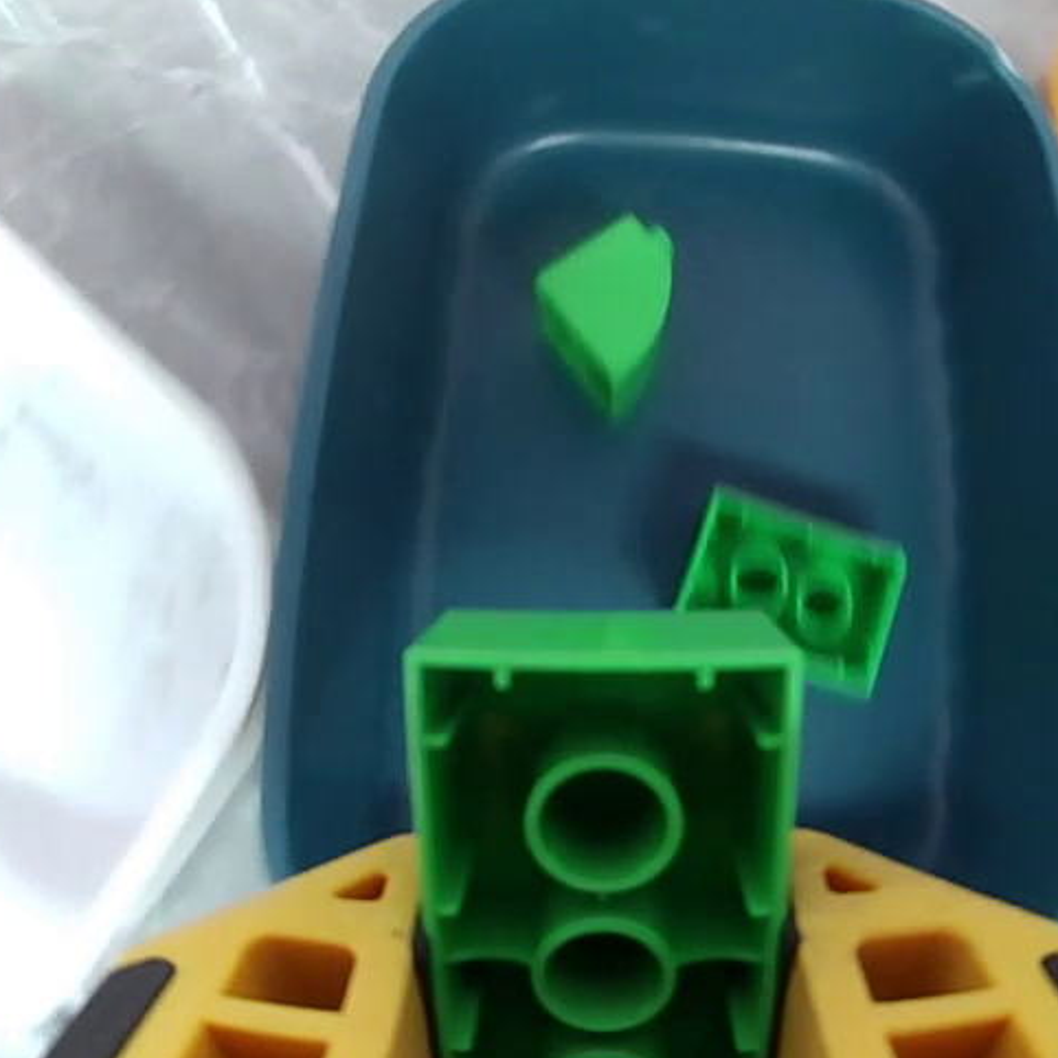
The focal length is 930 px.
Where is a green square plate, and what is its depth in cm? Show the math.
Pixel: (791, 587)
Edge pixels: (692, 561), (890, 627)
Size in the image = √((890 - 692)² + (627 - 561)²) = 209 px
Actual size ≈ 4.8 cm
Distance from the camera = focal length · actual size / size in the image = 930 · 4.8 / 209 = 21.4 cm
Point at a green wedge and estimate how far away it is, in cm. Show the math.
Pixel: (609, 308)
Edge pixels: (577, 242), (653, 355)
Size in the image = √((653 - 577)² + (355 - 242)²) = 136 px
Actual size ≈ 3.3 cm
Distance from the camera = focal length · actual size / size in the image = 930 · 3.3 / 136 = 22.6 cm
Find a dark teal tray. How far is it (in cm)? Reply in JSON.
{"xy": [681, 7], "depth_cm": 21.4}
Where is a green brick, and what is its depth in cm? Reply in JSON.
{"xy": [604, 808], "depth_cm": 7.6}
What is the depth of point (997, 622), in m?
0.20
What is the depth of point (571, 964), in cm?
7.0
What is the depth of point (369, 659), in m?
0.20
